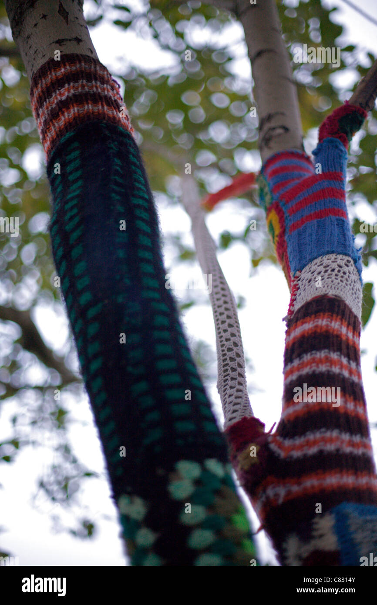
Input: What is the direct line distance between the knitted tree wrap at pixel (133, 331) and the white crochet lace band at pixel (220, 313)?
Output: 52.3 centimeters
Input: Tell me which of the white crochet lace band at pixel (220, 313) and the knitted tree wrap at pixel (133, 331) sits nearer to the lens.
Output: the knitted tree wrap
